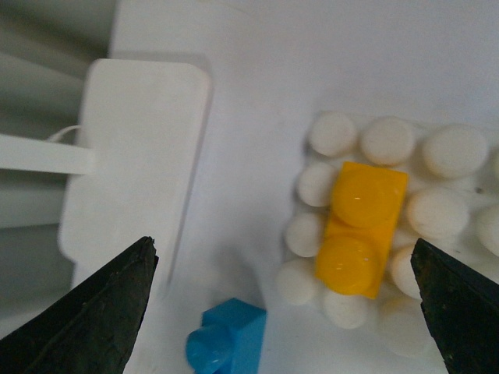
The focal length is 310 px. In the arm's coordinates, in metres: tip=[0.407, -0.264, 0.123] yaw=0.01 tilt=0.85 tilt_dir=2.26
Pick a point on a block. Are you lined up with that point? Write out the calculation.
Block: at (359, 231)
Spot straight below the gripper: (341, 241)
Offset right in the picture ≈ 0.005 m
Offset up in the picture ≈ 0.005 m
Picture right, in the arm's axes = (cos(yaw), sin(yaw)) = (cos(0.01), sin(0.01)) = (1.000, 0.010)
Picture up, in the arm's axes = (-sin(yaw), cos(yaw)) = (-0.010, 1.000)
Move = offset right × picture right + offset up × picture up = 0.005 × (1.000, 0.010) + 0.005 × (-0.010, 1.000) = (0.005, 0.005) m
New position = tip + move = (0.407, -0.264) + (0.005, 0.005) = (0.412, -0.259) m
Distance to move = √(0.005² + 0.005²) = 0.007 m
Lined up (within 0.02 m)? 0.007 < 0.02, so yes
